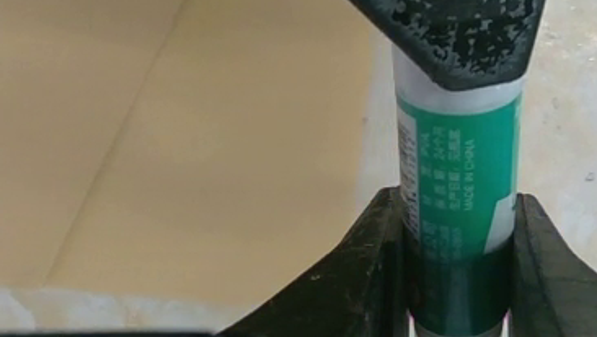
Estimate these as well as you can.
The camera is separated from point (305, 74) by 21.8 centimeters.
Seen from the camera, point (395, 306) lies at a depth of 11.0 centimeters.
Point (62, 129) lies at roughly 23.2 centimeters from the camera.
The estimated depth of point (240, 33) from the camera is 21.5 centimeters.
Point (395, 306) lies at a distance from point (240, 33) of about 12.6 centimeters.
